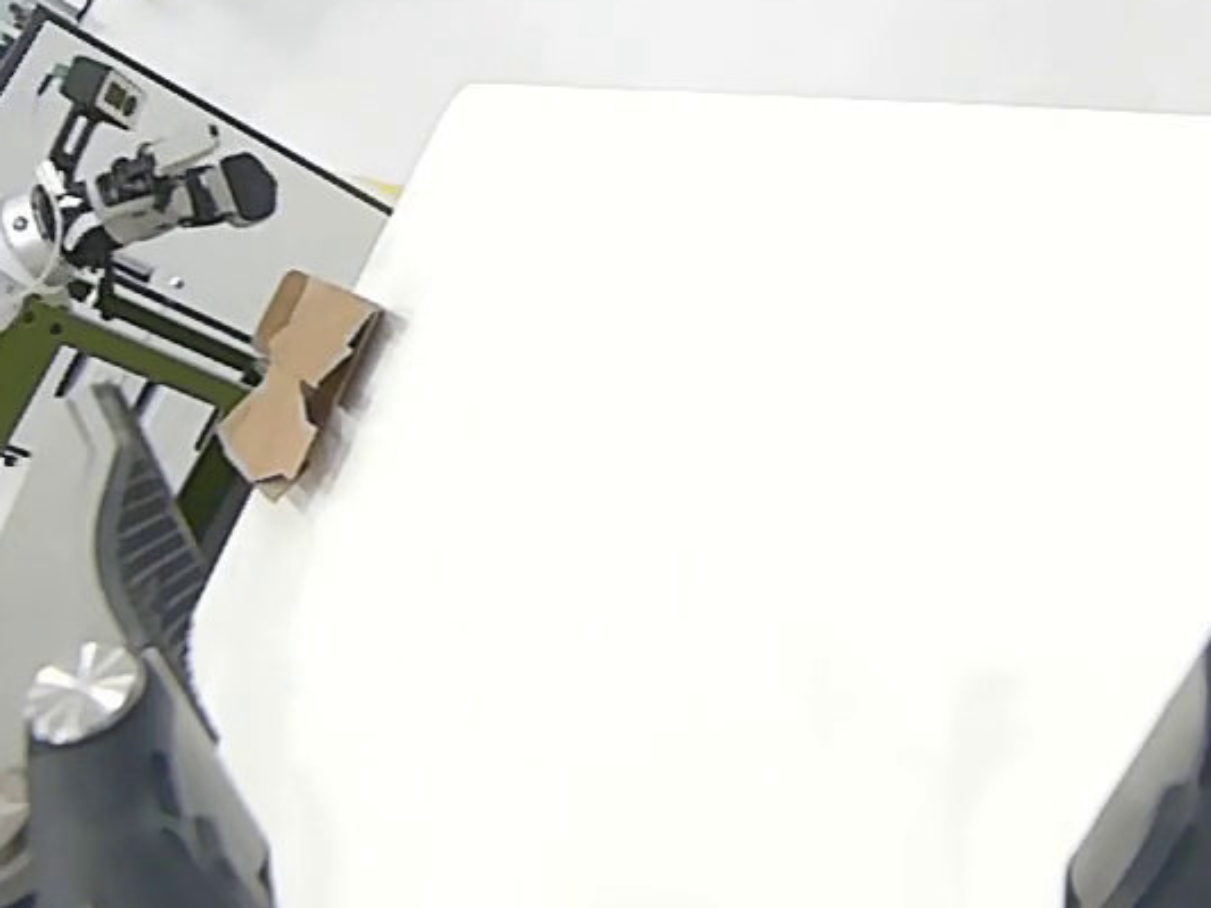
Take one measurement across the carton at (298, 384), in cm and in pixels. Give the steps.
True span ~ 15.6 cm
Edge pixels: (253, 488), (342, 288)
Apparent span = sqrt((342 - 253)**2 + (488 - 288)**2) = 219 px
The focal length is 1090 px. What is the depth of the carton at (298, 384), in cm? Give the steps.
Depth = focal length * true span / apparent span = 1090 * 15.6 / 219 = 77.6 cm
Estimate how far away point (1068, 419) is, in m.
0.348
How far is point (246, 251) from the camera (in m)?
1.683
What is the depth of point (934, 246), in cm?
42.6
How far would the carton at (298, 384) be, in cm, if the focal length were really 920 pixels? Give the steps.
Depth = focal length * true span / apparent span = 920 * 15.6 / 219 = 65.5 cm
